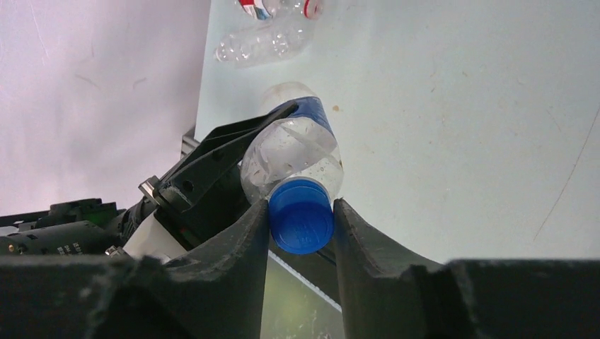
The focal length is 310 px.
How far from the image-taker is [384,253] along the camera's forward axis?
82 mm

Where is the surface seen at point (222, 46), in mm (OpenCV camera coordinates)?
(-143, -221, 542)

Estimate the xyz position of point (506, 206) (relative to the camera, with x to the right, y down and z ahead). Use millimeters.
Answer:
(218, 39, 323)

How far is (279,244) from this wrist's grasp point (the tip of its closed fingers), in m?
0.02

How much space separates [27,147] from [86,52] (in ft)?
0.68

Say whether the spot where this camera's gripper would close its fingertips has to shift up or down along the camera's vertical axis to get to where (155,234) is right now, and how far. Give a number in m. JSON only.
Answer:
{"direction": "down", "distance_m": 0.022}

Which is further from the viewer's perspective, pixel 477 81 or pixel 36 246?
pixel 477 81

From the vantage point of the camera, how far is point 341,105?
17.74 inches

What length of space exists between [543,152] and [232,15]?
56.4 cm

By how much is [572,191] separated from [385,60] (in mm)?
249

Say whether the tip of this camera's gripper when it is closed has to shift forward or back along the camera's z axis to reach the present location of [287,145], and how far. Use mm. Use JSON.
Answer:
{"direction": "forward", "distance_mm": 27}

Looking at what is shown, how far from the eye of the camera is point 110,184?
0.68 meters

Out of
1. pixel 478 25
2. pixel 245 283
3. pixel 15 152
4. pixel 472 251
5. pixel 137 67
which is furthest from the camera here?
pixel 137 67

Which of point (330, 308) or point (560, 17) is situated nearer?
point (560, 17)

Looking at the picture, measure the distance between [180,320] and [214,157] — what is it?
16.3cm

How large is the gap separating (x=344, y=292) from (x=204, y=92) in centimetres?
66.7

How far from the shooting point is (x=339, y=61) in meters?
0.45

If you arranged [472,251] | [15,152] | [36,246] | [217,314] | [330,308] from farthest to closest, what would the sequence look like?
[15,152], [330,308], [472,251], [36,246], [217,314]

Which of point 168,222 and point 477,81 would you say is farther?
point 477,81

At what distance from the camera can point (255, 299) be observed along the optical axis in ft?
0.35

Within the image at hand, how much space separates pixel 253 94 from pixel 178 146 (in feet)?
1.01

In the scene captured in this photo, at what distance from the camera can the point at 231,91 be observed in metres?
0.62

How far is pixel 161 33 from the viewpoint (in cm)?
64.4

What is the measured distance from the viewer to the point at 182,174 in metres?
0.19

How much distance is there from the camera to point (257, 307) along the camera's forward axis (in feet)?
0.36

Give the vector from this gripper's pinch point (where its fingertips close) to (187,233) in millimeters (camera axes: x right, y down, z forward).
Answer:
(-73, 23, 44)

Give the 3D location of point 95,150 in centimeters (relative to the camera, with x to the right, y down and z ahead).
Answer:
(-43.7, -4.2, 63.5)
